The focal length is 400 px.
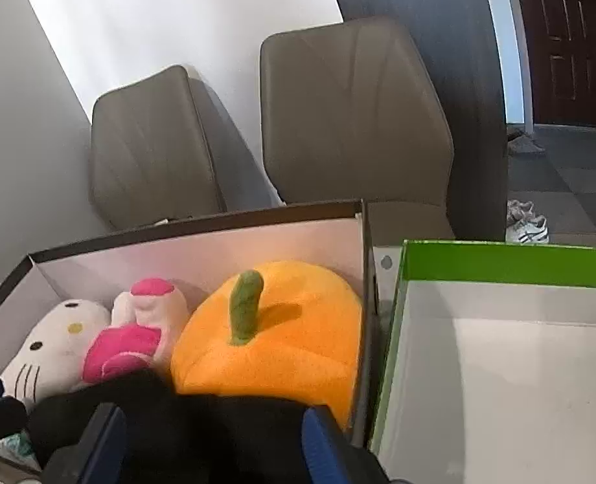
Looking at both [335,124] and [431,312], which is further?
[335,124]

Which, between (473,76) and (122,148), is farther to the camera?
(122,148)

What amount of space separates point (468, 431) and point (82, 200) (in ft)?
4.108

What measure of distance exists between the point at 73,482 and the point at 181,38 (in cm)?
116.0

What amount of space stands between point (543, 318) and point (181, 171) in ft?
3.264

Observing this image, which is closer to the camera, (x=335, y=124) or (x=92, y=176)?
(x=335, y=124)

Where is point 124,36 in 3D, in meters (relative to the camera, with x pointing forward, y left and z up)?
(1.003, 0.477, 0.647)

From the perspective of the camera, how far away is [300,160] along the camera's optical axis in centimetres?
98.2

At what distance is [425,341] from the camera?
282 millimetres

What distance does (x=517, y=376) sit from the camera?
9.39 inches

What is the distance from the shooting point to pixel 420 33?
2.903ft

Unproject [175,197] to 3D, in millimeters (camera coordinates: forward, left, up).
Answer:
(1137, 356, 138)

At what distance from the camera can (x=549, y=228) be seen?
1.452 metres

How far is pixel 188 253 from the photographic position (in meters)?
0.300

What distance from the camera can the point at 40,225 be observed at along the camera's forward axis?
3.181ft

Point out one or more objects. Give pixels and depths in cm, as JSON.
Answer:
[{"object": "green-rimmed tray", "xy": [543, 266], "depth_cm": 24.0}]

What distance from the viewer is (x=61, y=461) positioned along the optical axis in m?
0.069

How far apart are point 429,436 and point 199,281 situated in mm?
207
